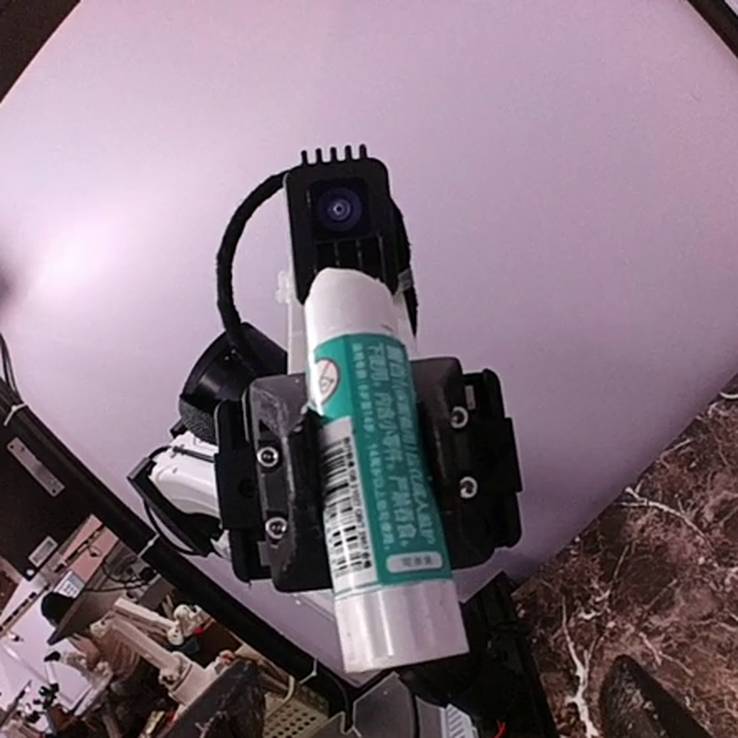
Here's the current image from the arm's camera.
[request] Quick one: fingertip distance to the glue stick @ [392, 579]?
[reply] 2.2 cm
